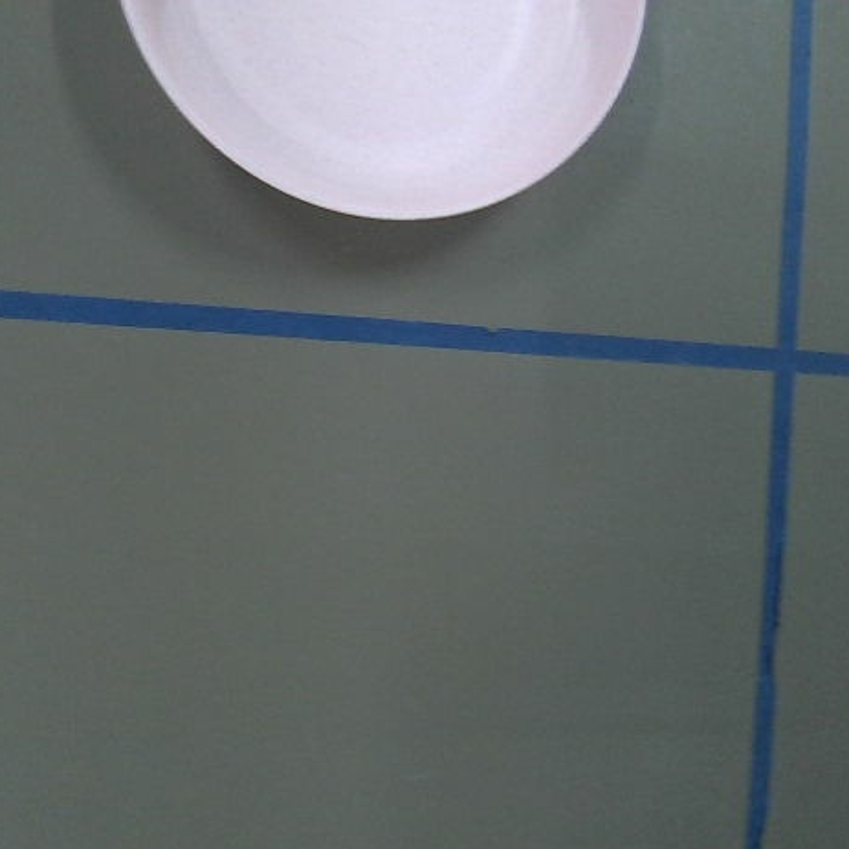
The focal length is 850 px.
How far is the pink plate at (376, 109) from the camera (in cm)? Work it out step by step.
Real span ≈ 15.5 cm
Edges: (182, 110), (607, 110)
Apparent span = 607 − 182 = 425 px
Depth = focal length × real span ÷ apparent span = 850 × 15.5 ÷ 425 = 31.0 cm
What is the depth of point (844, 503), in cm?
37.4
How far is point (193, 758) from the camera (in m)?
0.319
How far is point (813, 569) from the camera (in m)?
0.371
